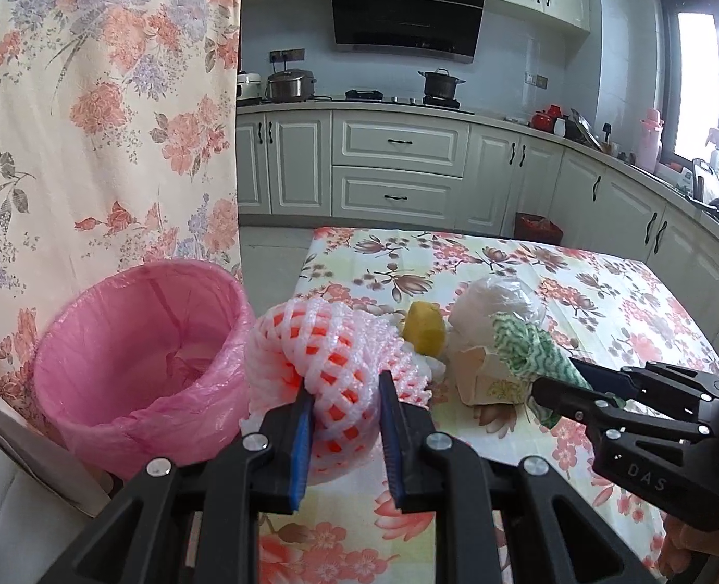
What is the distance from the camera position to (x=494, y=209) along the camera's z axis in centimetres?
173.5

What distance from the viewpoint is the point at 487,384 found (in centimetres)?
26.6

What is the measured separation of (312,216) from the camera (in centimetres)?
190.9

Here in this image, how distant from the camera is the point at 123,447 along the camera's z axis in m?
0.154

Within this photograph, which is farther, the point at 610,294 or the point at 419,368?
the point at 610,294

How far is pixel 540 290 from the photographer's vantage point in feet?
1.466

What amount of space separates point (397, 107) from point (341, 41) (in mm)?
749

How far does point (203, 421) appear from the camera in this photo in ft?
0.615

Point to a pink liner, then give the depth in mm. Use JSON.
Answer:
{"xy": [141, 357], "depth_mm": 360}

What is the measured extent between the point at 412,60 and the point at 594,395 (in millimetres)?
2254

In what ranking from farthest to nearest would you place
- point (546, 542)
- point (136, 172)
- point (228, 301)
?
point (136, 172) → point (228, 301) → point (546, 542)

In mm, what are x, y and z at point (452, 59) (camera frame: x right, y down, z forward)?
(632, -1550, 1669)

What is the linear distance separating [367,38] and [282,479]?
2266mm

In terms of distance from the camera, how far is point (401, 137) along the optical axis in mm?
1579

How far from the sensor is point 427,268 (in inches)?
18.84

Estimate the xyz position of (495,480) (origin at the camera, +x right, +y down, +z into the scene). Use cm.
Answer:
(3.5, 4.8, 6.7)

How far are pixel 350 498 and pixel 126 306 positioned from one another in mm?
335

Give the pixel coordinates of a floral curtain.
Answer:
(89, 117)

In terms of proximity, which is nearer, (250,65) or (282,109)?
(282,109)
